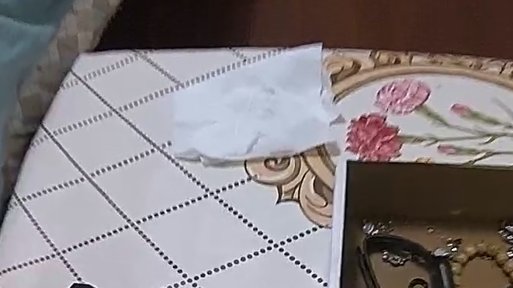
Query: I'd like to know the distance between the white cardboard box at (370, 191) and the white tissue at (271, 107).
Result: approx. 0.122 m
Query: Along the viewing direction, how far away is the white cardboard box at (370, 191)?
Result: approx. 0.300 m
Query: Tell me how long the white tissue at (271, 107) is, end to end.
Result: approx. 0.131 m
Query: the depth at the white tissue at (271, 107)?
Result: approx. 0.381 m
